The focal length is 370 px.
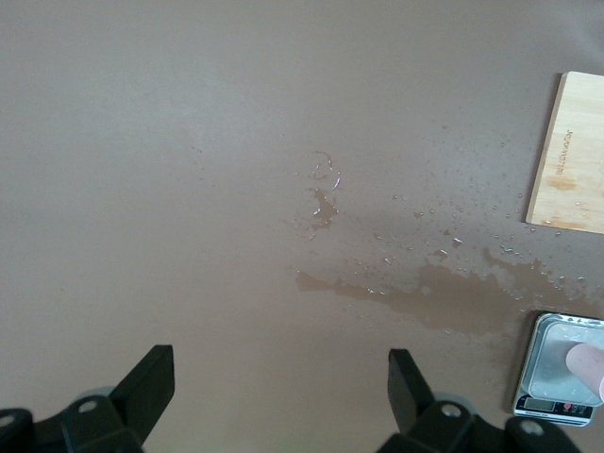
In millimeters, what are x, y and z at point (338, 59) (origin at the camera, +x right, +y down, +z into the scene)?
(51, -263, 561)

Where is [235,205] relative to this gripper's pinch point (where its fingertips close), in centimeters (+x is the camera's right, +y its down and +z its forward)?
(-10.3, -10.4, 43.4)

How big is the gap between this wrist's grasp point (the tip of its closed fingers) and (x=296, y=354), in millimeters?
508

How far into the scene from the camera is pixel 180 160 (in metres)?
0.58

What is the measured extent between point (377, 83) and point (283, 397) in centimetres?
56.3

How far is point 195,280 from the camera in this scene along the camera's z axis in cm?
62.0

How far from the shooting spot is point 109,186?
589 millimetres

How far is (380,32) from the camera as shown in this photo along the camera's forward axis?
55.5cm

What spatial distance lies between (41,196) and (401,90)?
604 millimetres

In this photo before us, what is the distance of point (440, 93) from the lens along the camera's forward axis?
572 millimetres

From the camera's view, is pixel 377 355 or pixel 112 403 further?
pixel 377 355

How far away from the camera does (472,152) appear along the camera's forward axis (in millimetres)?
589

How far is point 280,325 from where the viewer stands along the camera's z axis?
637 millimetres

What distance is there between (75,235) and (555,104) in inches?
31.77

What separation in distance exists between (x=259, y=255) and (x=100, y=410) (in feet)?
1.68

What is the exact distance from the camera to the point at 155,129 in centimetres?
57.5

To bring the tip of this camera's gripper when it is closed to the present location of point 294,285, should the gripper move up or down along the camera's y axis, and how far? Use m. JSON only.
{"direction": "down", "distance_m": 0.031}

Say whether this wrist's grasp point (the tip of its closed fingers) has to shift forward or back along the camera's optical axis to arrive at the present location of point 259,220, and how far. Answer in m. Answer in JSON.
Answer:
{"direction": "forward", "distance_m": 0.439}

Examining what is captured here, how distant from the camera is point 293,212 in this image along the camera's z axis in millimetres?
602

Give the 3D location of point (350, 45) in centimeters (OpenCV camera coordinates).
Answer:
(7.0, -28.3, 55.8)

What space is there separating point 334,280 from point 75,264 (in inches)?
17.21

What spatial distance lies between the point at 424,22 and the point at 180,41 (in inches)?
14.65

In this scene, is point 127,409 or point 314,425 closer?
point 127,409

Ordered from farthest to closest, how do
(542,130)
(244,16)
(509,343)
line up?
(509,343) > (542,130) > (244,16)

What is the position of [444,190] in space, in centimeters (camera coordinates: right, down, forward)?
(22.9, -6.6, 60.0)

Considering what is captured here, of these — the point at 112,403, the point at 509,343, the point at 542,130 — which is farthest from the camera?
the point at 509,343
